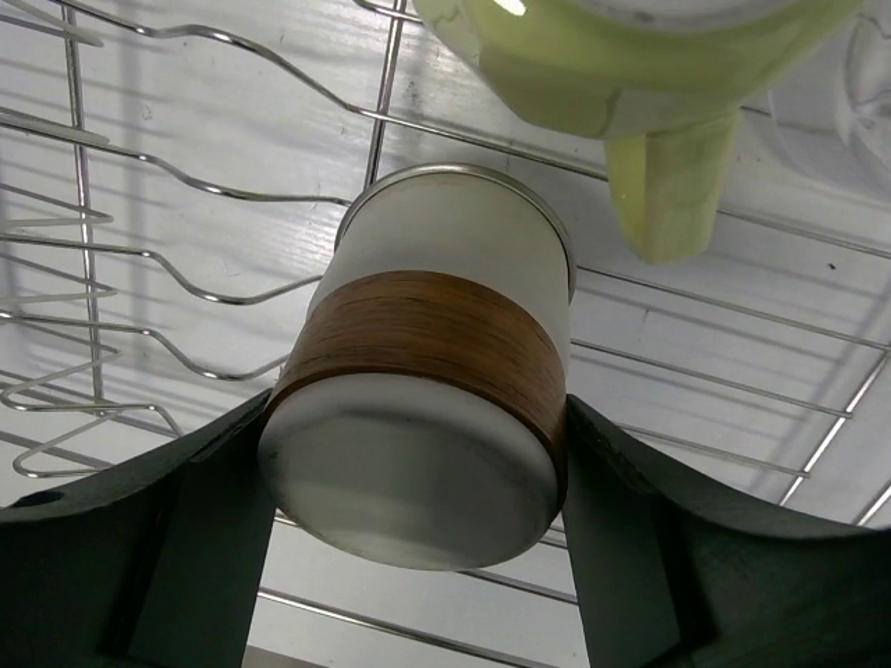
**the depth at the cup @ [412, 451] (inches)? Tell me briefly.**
The estimated depth of the cup @ [412, 451] from the camera is 3.9 in.

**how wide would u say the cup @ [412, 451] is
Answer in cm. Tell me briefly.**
A gripper closing on the cup @ [412, 451] needs an opening of about 5.9 cm.

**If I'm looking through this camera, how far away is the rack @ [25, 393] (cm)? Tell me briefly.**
The camera is separated from the rack @ [25, 393] by 28.6 cm.

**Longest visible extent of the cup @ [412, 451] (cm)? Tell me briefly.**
Tip to tip, the cup @ [412, 451] measures about 10.2 cm.

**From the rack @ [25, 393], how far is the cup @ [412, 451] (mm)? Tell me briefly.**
A straight line from the rack @ [25, 393] to the cup @ [412, 451] would be 286 mm long.

